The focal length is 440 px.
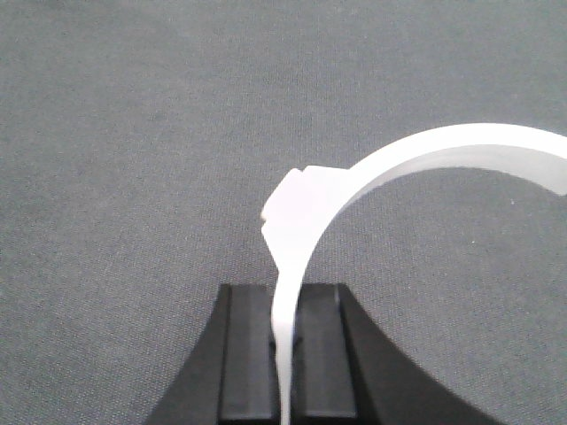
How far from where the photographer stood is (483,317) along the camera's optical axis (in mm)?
300

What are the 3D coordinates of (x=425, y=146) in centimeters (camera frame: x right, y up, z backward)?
(3.8, 1.4, -11.6)

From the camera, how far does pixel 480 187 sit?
0.36 meters

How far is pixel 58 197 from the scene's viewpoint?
33.6 centimetres

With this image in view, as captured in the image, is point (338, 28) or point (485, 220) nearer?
point (485, 220)

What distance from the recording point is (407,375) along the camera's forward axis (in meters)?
0.08

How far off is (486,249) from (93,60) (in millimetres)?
388

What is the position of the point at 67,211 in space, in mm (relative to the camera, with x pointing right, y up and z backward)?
(-161, -10, -329)

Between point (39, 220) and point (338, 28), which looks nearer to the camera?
point (39, 220)

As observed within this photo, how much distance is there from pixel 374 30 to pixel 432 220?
230 millimetres

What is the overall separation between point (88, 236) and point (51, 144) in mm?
101

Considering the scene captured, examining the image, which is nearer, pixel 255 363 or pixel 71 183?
pixel 255 363

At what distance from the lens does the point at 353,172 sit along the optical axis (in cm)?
11.9

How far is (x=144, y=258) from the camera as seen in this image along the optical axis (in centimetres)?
31.1

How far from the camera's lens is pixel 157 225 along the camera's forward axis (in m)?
0.33

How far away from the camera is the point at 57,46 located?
0.44 meters

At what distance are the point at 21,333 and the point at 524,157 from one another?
295 mm

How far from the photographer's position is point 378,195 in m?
0.35

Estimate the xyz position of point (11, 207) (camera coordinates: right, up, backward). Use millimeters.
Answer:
(-203, -7, -330)

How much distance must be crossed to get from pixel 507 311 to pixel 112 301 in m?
0.27

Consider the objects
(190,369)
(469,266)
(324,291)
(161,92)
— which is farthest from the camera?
(161,92)

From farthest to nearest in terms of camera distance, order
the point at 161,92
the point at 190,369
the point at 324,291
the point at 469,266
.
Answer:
1. the point at 161,92
2. the point at 469,266
3. the point at 324,291
4. the point at 190,369

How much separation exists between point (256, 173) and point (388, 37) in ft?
0.73
